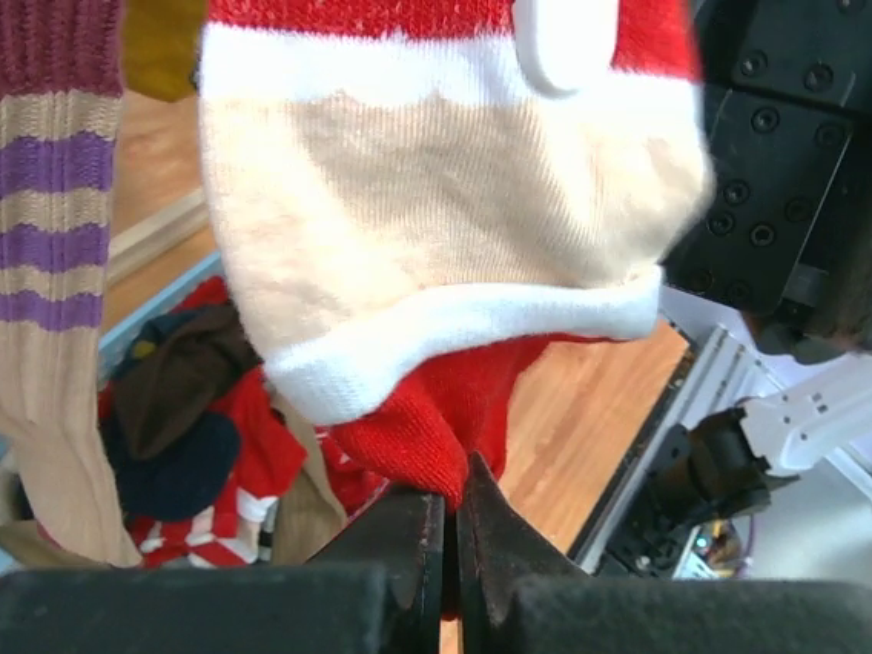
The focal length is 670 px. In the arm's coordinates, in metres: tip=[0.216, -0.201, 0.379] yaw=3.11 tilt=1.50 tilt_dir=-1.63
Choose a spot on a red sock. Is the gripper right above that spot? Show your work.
Red sock: pixel (452, 201)
Where the gripper would land: (450, 457)
Error right in the image ≈ -0.026 m
Error up in the image ≈ 0.007 m
Image right, in the arm's axes = (cos(yaw), sin(yaw)) = (cos(3.11), sin(3.11)) = (-1.000, 0.032)
Image up, in the arm's axes = (-sin(yaw), cos(yaw)) = (-0.032, -1.000)
Move = error right × image right + error up × image up = -0.026 × (-1.000, 0.032) + 0.007 × (-0.032, -1.000) = (0.026, -0.008) m
Goal = tip + move = (0.216, -0.201) + (0.026, -0.008) = (0.242, -0.209) m
Length of the move = √(0.026² + (-0.008)²) = 0.027 m
Lined up (within 0.02 m)? 0.027 ≥ 0.02, so no
